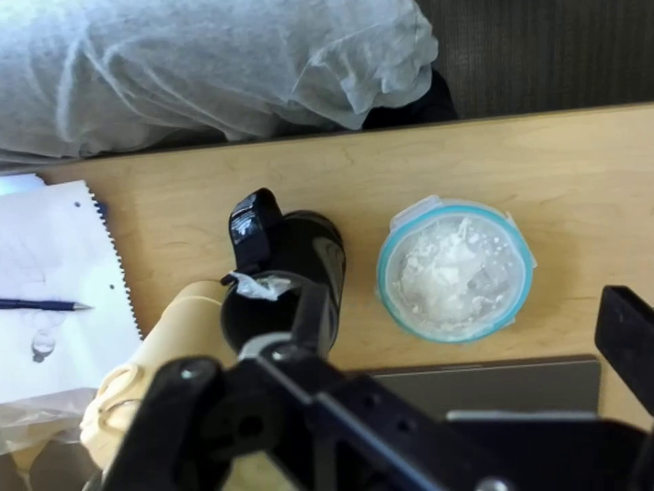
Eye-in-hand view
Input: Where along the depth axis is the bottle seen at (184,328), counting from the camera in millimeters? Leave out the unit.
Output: 533
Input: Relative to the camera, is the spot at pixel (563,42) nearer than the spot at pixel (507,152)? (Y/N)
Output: N
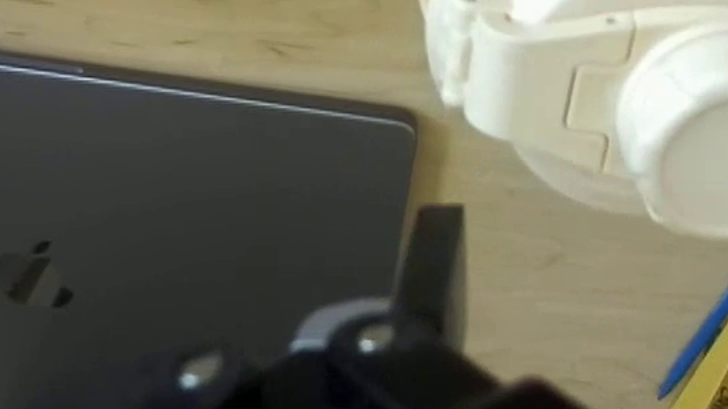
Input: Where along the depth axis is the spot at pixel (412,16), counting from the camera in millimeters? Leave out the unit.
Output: 442
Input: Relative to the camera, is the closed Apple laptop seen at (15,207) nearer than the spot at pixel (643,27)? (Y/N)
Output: N
